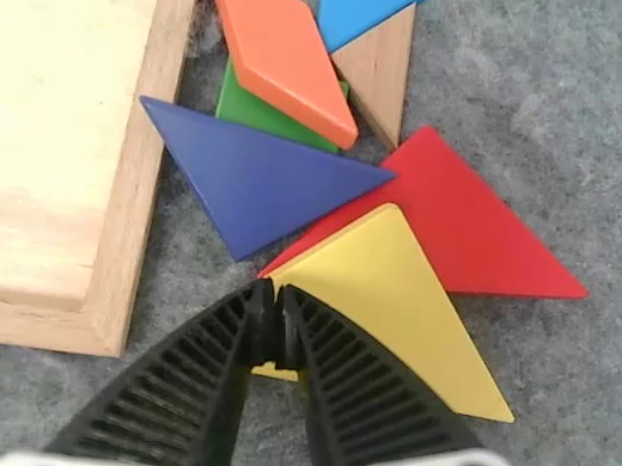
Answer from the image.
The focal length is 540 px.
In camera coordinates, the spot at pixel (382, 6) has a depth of sixteen centimetres.
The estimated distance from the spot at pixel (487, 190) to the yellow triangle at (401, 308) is four centimetres.
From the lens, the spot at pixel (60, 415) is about thirteen centimetres away.
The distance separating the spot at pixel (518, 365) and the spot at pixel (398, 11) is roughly eleven centimetres.
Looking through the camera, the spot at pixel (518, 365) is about sixteen centimetres away.
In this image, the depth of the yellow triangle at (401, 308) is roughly fourteen centimetres.
